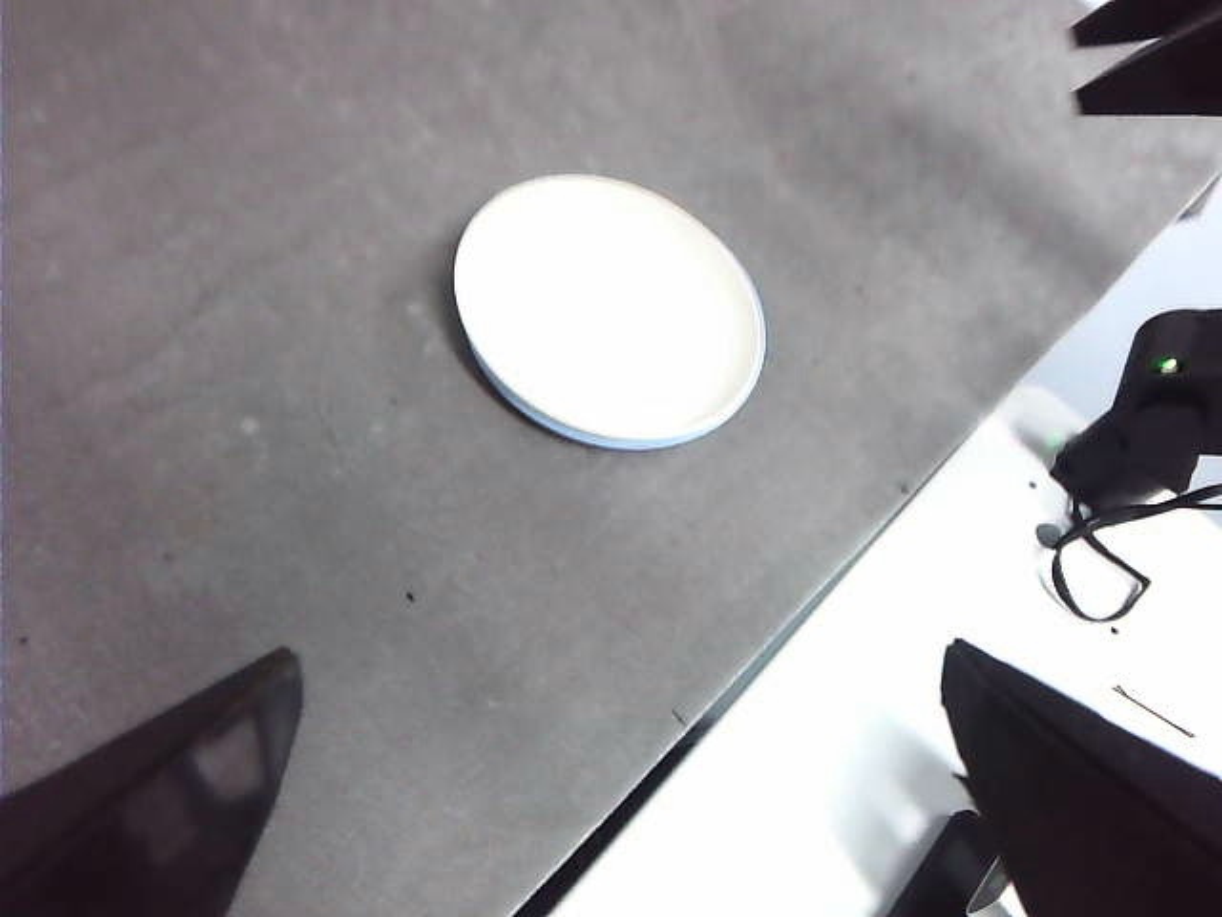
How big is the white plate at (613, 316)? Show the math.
Actual size ~ 19.9 cm
Opposite edges: (461, 312), (760, 312)
Apparent size = 760 - 461 = 299 px
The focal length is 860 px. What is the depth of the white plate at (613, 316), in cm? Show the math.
Depth = focal length * actual size / apparent size = 860 * 19.9 / 299 = 57.2 cm
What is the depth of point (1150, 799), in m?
0.079
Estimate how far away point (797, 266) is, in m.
0.641
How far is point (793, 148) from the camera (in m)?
0.697
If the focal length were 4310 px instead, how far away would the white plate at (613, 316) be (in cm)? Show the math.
Depth = focal length * actual size / apparent size = 4310 * 19.9 / 299 = 286.9 cm
